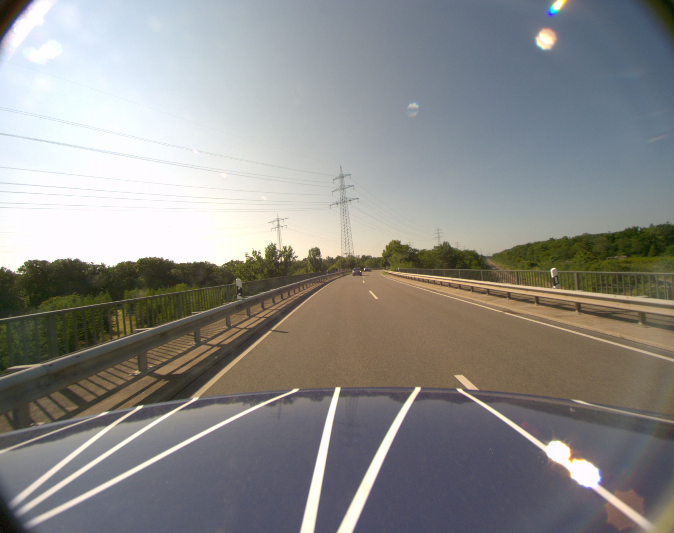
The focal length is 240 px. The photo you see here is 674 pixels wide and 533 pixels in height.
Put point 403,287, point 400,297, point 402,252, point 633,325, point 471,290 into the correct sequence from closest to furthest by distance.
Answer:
point 633,325 < point 471,290 < point 400,297 < point 403,287 < point 402,252

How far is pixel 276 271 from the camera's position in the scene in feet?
87.8

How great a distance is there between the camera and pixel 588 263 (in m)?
71.6

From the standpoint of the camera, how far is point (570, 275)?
237ft

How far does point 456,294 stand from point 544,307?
6605 mm

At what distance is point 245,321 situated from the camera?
7348 millimetres

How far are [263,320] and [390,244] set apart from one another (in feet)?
221

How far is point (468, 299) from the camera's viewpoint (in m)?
11.8

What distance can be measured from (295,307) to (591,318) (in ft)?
29.9

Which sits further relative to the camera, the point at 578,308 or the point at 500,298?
the point at 500,298

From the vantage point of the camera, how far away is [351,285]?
24.2m

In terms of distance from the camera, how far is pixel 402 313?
9.09m

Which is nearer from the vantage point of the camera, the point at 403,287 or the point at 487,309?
the point at 487,309

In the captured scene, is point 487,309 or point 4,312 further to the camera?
point 4,312

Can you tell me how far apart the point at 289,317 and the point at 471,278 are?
10701 mm

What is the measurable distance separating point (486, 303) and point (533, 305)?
2908mm

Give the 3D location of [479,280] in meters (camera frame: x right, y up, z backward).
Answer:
(7.49, -0.59, -12.57)

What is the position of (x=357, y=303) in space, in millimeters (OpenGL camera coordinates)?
(995, -1746, -12097)

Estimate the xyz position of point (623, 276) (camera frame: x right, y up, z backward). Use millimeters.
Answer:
(57413, -1430, -47624)

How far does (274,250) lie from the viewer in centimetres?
2834

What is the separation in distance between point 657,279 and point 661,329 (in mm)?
83062

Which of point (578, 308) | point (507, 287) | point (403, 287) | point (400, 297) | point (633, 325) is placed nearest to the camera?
point (633, 325)

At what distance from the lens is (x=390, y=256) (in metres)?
71.4
